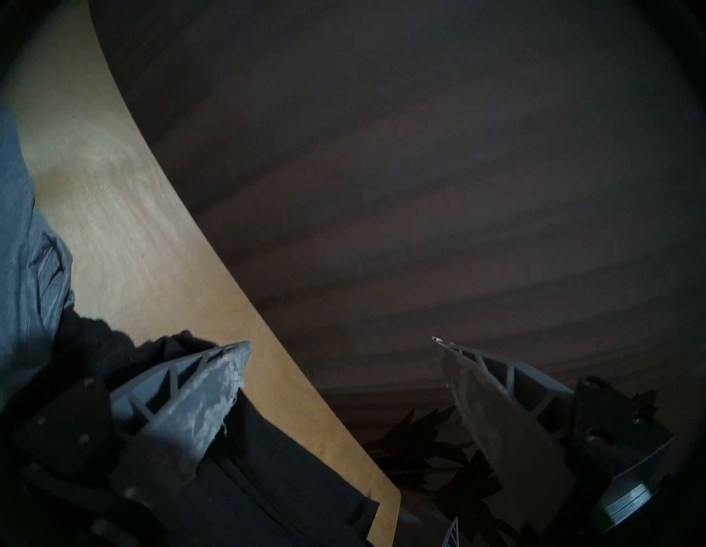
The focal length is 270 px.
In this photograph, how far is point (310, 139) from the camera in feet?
2.221

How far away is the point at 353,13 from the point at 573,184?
633mm

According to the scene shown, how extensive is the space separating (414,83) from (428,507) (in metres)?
1.388

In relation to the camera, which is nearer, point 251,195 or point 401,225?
point 401,225

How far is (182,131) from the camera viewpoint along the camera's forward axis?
74.5 centimetres

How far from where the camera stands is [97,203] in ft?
0.559

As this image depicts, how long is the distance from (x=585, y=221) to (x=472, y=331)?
0.465m

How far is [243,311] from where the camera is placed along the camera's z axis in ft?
0.911

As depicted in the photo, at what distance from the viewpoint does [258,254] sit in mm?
941

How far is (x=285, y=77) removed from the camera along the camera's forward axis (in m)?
0.605

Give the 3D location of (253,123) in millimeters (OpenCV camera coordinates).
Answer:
(-257, -402, 688)

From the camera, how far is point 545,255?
0.668m

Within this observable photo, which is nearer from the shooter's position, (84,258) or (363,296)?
(84,258)

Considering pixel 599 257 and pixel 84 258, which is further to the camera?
pixel 599 257

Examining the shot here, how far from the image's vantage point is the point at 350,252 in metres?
0.836

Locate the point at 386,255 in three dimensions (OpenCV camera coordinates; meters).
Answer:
(0.115, -0.048, 0.804)

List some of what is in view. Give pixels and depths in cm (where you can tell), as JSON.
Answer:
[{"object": "grey pants", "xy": [23, 228]}, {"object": "black pants", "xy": [275, 477], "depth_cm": 23.3}]

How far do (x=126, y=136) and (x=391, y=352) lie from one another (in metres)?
1.001
